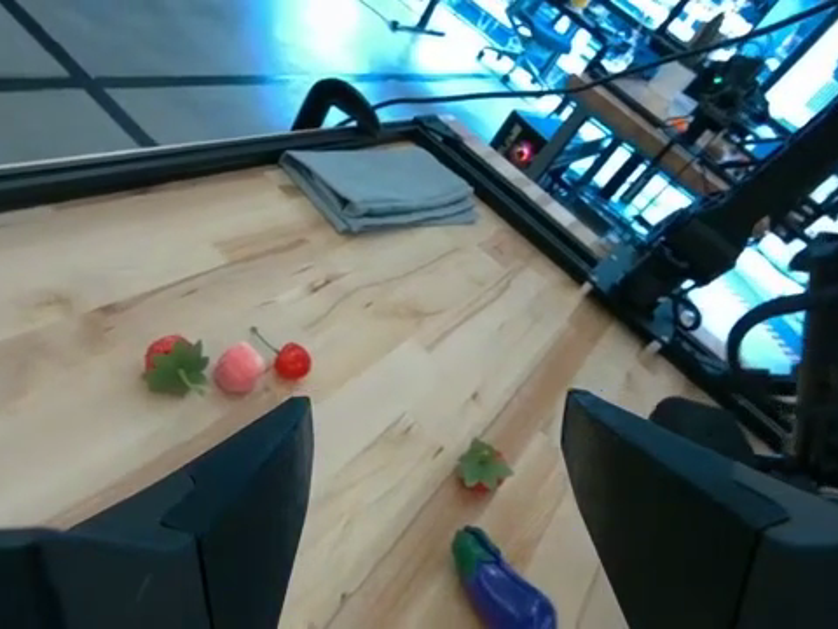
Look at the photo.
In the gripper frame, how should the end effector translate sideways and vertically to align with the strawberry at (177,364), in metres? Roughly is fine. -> Left by 0.13 m, down by 0.08 m.
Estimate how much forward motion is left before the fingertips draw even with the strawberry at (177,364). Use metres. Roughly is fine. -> 0.20 m.
